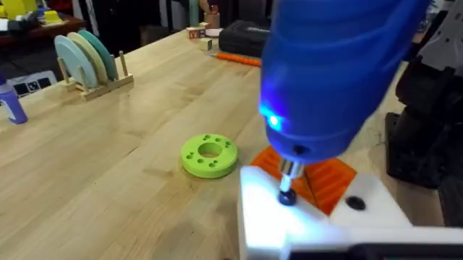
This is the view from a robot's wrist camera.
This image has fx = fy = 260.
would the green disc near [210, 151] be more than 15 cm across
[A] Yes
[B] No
B
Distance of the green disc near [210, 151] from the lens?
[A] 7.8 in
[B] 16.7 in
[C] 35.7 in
B
